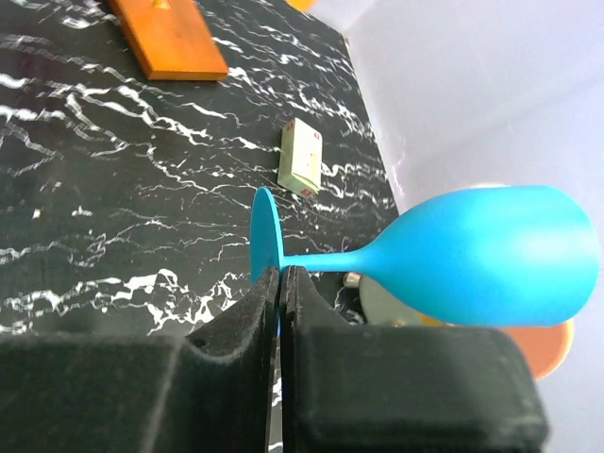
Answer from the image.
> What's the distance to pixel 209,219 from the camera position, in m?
Roughly 0.428m.
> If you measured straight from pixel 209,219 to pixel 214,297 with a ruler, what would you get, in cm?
About 9.1cm apart.
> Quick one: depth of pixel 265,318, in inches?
Maybe 3.8in.
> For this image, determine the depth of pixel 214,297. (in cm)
39.6cm.
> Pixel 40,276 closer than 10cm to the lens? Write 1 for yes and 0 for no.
0
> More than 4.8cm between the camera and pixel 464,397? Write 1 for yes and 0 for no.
0
